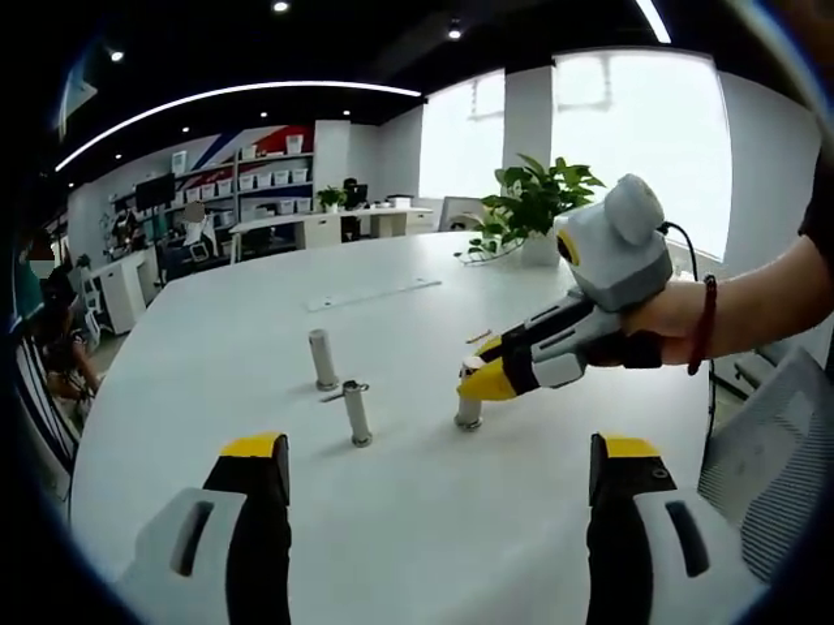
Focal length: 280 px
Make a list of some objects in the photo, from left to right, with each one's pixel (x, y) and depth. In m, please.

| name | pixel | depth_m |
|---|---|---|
| white storage bin | [245, 181] | 3.676 |
| white storage bin | [263, 180] | 3.889 |
| white storage bin | [280, 177] | 4.060 |
| white storage bin | [295, 143] | 4.005 |
| white storage bin | [302, 205] | 4.456 |
| white desk | [313, 231] | 2.635 |
| green potted plant | [331, 199] | 3.060 |
| green potted plant | [533, 195] | 0.728 |

